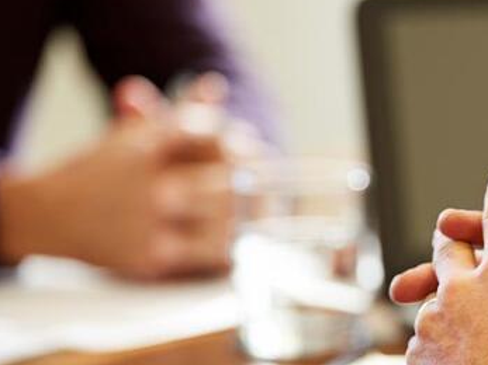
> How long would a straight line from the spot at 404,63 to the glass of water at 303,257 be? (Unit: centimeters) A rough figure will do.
Roughly 15 cm.
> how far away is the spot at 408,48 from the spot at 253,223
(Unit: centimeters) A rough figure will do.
Roughly 16 cm.
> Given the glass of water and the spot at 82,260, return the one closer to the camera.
The glass of water.
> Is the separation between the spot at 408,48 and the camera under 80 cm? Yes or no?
No.
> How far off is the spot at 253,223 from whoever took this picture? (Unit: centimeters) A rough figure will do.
Roughly 146 cm.
